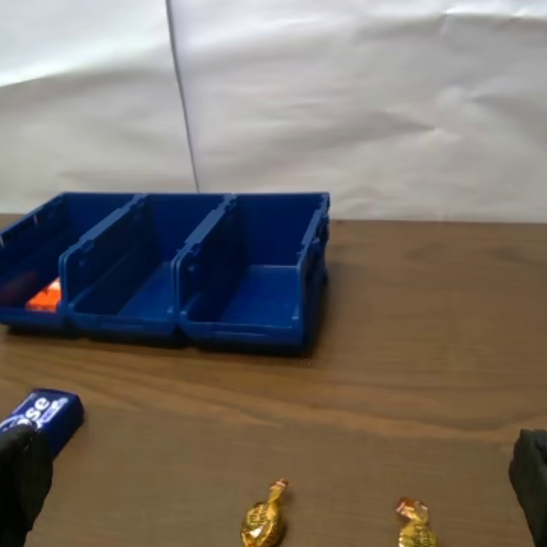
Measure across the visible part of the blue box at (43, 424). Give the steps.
Physical size ~ 4.0 cm
Edge pixels: (19, 406), (67, 443)
Apparent size = sqrt((67 - 19)**2 + (443 - 406)**2) = 61 px
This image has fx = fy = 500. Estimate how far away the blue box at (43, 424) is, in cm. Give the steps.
Distance from the camera = focal length * physical size / apparent size = 500 * 4.0 / 61 = 32.8 cm
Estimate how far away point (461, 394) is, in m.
0.34
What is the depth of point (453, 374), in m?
0.36
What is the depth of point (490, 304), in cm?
43.7
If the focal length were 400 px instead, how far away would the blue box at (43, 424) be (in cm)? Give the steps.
Distance from the camera = focal length * physical size / apparent size = 400 * 4.0 / 61 = 26.2 cm
